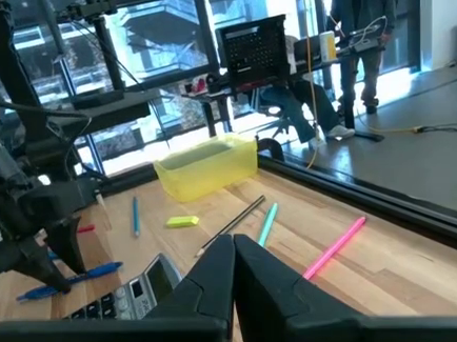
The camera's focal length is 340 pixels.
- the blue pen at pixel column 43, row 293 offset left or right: 0.22 m left
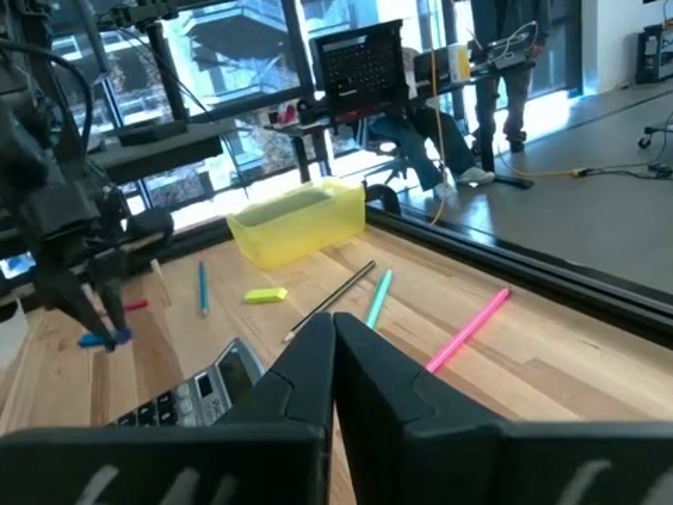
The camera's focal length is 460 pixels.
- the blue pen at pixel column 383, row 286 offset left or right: 0.09 m right
